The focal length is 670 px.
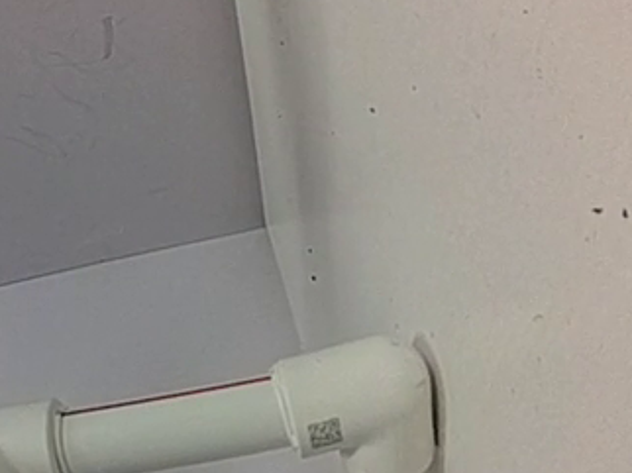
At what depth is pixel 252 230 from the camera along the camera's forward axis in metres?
0.743

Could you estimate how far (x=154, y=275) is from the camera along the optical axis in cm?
71.7

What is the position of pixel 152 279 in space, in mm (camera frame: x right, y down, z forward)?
(-179, 47, 713)

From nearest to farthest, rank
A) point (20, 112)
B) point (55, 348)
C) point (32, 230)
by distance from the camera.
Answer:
1. point (20, 112)
2. point (55, 348)
3. point (32, 230)

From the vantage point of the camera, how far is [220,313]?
68.6 cm

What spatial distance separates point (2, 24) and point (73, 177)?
206mm

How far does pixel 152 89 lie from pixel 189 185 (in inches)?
5.68

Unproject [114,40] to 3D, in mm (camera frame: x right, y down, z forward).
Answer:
(-177, -181, 570)

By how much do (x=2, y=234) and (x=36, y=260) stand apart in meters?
0.060

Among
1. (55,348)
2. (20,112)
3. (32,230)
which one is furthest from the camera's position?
(32,230)

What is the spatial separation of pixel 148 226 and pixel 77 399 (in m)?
0.233

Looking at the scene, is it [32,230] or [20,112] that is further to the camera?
[32,230]

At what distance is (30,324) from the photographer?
0.688 metres

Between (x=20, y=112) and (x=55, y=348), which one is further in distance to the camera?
(x=55, y=348)

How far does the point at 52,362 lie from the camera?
0.662 metres

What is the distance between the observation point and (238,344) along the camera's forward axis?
666 millimetres

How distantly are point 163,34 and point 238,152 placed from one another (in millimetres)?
168

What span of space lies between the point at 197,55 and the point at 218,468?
385 mm

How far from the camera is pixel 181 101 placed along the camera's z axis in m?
0.636

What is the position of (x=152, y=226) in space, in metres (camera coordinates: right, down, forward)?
(-0.195, -0.012, 0.780)

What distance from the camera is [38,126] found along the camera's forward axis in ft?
2.084

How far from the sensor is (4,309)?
2.301 ft

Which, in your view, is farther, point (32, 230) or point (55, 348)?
point (32, 230)
